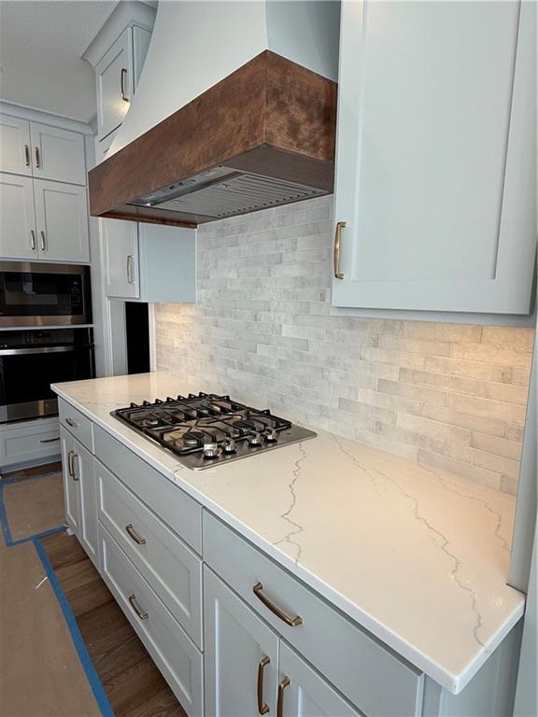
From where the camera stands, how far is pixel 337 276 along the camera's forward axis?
3.43ft

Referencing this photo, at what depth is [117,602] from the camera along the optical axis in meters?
1.88

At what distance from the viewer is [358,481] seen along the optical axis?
1.18m

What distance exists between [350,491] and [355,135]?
89 centimetres

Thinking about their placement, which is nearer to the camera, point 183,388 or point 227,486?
point 227,486

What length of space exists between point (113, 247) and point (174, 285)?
0.46m

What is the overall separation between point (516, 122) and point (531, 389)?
45cm

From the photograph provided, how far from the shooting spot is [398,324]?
4.34 feet

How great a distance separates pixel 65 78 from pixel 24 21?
0.61m

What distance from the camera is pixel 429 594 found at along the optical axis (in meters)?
0.74

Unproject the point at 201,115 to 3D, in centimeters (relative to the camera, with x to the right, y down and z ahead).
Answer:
(-19, -69, 118)

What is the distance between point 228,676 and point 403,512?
0.65m

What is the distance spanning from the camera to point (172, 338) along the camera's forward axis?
2598 millimetres

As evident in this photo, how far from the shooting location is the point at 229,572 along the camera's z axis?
3.39 feet

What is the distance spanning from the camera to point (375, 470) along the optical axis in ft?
4.11

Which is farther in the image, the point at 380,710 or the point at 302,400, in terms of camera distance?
the point at 302,400

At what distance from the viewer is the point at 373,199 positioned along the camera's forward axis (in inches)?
37.4

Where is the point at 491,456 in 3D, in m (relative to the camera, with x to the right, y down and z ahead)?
(0.60, 0.27, 1.13)

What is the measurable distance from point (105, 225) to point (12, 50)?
0.90 metres

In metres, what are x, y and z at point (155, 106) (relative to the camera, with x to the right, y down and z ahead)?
(-0.40, -0.89, 1.47)

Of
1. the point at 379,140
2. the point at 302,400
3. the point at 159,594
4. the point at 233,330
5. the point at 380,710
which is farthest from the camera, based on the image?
the point at 233,330

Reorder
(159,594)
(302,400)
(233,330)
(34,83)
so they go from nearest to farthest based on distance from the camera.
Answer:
1. (159,594)
2. (302,400)
3. (233,330)
4. (34,83)

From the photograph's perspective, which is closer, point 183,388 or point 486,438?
point 486,438
